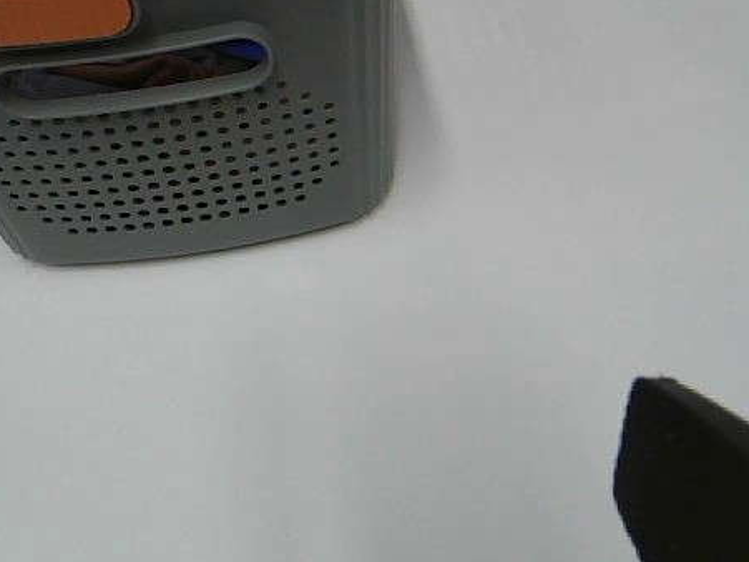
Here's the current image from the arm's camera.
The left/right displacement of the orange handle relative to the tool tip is 9.4 centimeters left.
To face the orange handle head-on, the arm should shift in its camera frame up.
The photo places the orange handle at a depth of 31.2 centimeters.
